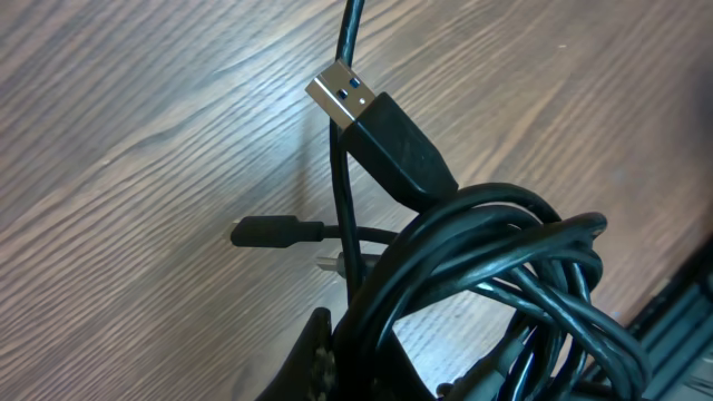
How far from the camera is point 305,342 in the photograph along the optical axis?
73mm

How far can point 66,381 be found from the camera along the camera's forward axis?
0.748 ft

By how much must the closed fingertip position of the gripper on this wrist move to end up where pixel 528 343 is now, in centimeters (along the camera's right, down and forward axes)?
(5.3, 1.0, 1.5)

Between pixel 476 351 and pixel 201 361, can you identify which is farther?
pixel 476 351

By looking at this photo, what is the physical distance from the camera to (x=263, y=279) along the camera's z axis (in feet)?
0.821

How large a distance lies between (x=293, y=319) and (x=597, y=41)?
0.327 meters

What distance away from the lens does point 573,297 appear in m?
0.100

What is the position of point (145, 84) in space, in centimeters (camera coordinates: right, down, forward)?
(-13.6, -7.5, 23.0)

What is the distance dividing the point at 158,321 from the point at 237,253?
0.220 ft

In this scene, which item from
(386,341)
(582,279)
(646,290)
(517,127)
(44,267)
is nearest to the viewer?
(386,341)

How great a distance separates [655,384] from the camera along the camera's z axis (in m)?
0.302

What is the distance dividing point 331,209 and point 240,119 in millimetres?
87

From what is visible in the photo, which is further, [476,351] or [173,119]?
[476,351]

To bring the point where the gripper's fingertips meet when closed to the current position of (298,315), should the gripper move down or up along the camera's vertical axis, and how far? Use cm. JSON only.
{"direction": "down", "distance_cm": 4.7}

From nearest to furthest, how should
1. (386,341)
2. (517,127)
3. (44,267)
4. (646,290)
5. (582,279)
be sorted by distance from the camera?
(386,341) < (582,279) < (44,267) < (517,127) < (646,290)

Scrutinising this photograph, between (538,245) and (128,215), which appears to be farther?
(128,215)

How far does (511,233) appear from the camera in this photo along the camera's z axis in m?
0.094

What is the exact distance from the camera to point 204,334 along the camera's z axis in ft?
0.799

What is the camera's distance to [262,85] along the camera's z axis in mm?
244

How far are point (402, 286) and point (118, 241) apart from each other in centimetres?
21.9

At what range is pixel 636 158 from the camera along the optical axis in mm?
309

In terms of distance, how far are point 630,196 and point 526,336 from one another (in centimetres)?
27.4

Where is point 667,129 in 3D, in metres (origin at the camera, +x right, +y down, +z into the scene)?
(0.272, -0.063, 0.314)

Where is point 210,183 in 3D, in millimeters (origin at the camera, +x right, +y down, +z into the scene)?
(-98, -12, 240)

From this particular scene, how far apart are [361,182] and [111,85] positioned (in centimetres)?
17.2

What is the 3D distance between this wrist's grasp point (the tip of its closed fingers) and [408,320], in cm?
19.1

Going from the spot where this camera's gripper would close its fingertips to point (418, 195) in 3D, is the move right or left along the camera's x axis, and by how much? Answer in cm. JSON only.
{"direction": "right", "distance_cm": 1.8}
